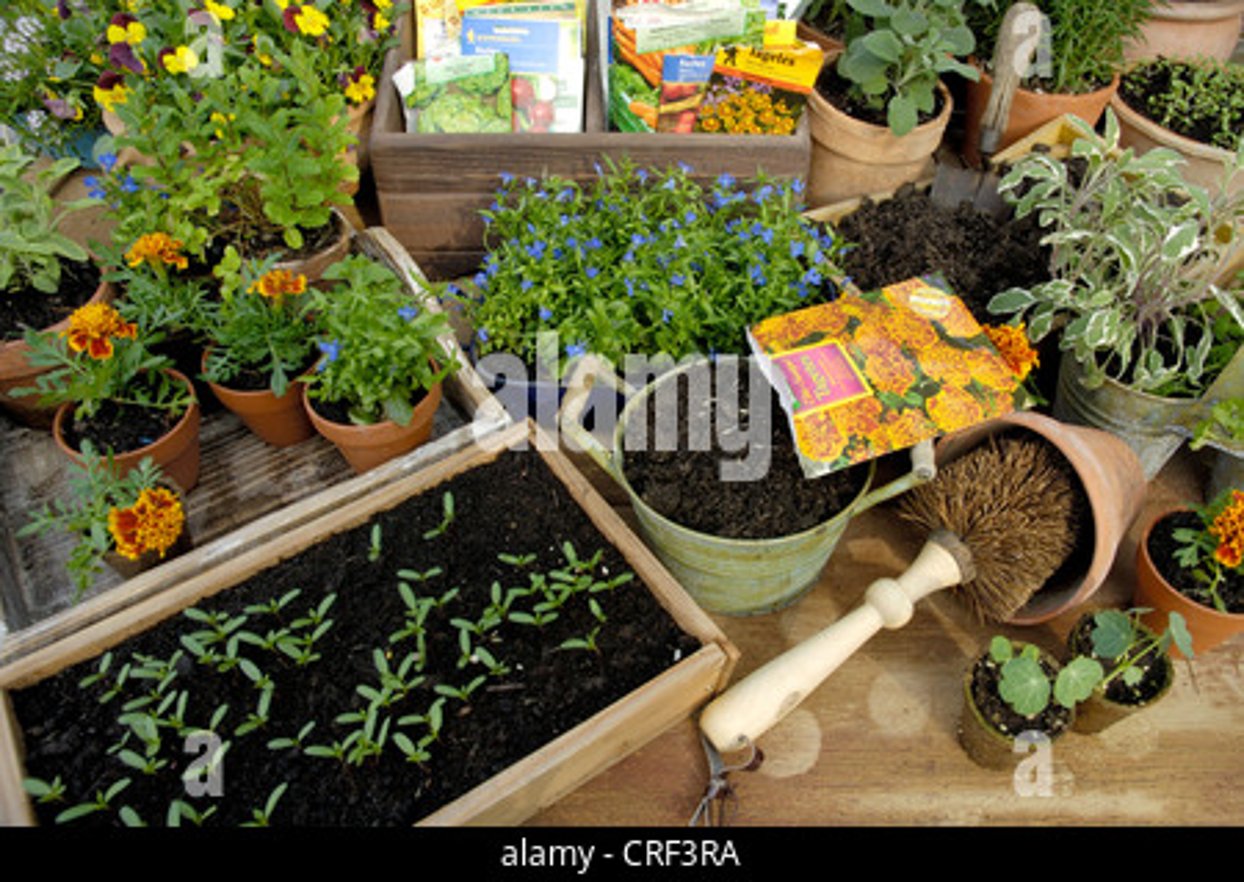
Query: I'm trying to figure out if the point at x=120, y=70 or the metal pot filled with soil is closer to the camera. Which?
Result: The metal pot filled with soil
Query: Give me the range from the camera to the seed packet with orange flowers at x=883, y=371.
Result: 0.617 m
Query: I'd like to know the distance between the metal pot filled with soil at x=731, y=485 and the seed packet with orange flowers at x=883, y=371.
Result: 0.113 m
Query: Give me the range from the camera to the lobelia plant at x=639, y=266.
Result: 0.667 m
